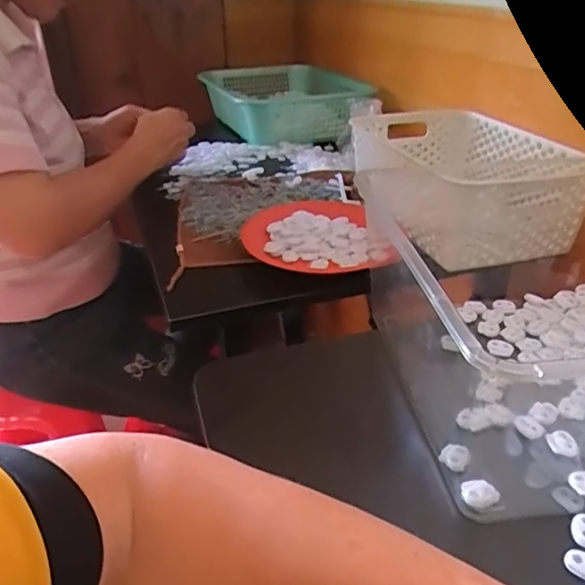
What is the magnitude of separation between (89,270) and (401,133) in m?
0.537

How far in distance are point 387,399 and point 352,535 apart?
22.4 cm

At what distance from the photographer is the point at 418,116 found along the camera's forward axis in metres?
0.874

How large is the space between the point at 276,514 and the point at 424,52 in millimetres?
1143

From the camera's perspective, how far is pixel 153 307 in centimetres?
84.4

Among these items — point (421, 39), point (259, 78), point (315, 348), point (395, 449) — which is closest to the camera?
point (395, 449)

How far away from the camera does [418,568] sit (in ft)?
0.747

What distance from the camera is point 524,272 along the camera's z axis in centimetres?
70.0

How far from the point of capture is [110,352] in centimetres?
87.0

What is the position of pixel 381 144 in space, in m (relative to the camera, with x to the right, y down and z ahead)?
(0.137, -0.230, 0.837)

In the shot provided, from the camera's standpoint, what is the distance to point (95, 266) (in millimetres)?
853

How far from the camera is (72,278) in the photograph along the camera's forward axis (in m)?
0.827

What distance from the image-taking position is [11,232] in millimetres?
685

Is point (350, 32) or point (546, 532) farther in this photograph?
point (350, 32)

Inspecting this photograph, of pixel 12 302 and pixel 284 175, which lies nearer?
pixel 12 302

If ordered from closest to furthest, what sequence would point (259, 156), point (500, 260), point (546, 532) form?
point (546, 532) → point (500, 260) → point (259, 156)

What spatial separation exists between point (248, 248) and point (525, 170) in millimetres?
316

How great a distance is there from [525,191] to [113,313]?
1.977 ft

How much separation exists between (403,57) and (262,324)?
83.3cm

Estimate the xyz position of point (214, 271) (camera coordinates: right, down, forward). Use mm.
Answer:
(-95, -25, 657)

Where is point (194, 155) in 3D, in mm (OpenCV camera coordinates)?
(-185, -260, 1027)

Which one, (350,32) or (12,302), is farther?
(350,32)

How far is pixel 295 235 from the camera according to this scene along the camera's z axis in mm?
690
